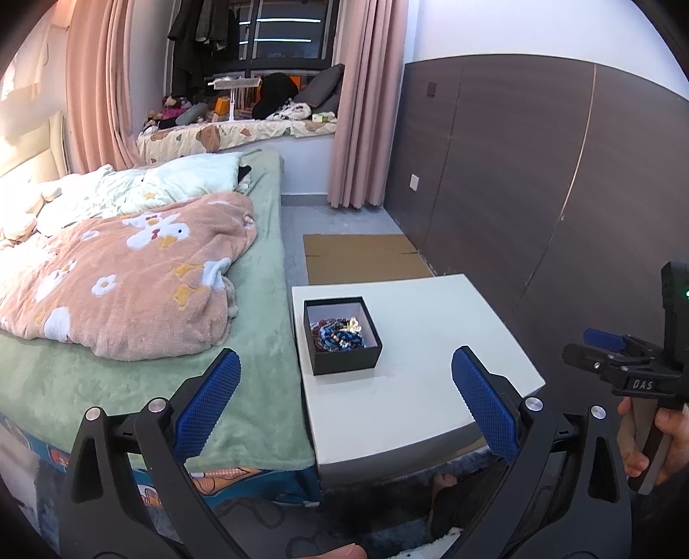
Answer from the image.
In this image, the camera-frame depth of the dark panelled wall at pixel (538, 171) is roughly 0.695 m.
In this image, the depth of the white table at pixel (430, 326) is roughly 0.515 m.
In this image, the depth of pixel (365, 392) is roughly 0.386 m.
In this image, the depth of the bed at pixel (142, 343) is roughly 0.337 m.
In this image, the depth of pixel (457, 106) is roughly 1.061 m.
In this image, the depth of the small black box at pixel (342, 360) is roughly 0.391 m.
